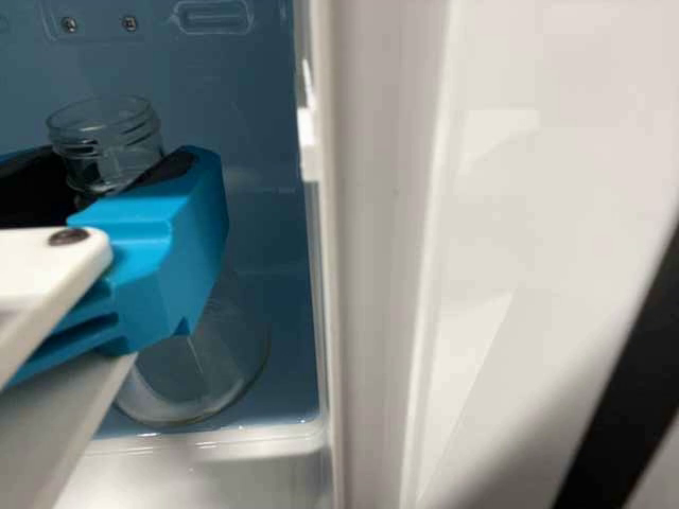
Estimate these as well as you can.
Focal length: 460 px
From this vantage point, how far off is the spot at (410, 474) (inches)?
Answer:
Approximately 3.6 inches.
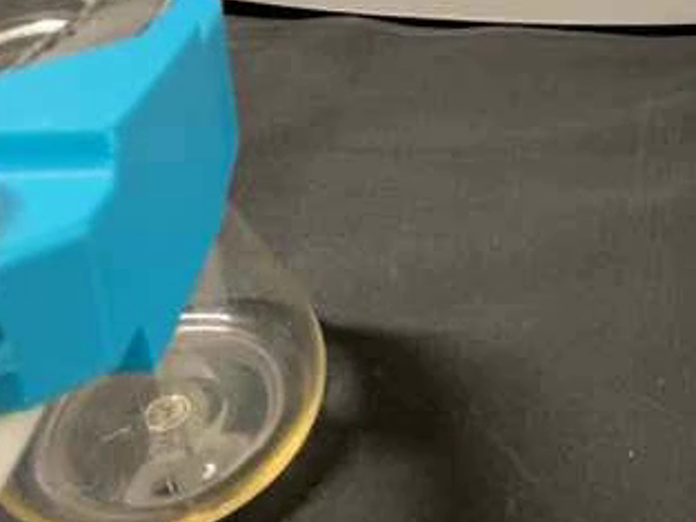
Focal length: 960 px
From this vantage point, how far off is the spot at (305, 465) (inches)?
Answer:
Approximately 9.4 inches.
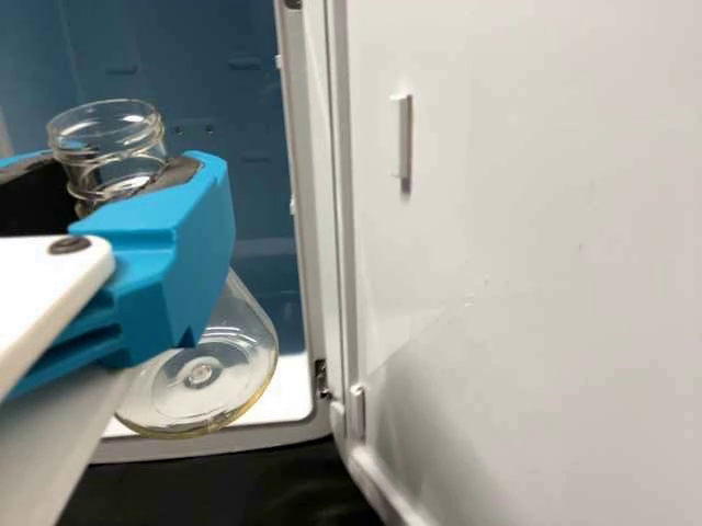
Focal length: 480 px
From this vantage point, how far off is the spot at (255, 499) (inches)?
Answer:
Approximately 12.9 inches.
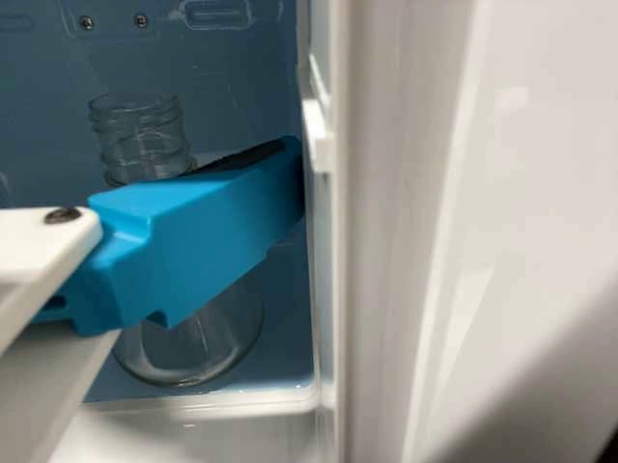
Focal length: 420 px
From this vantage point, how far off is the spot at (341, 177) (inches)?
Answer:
Approximately 2.6 inches.
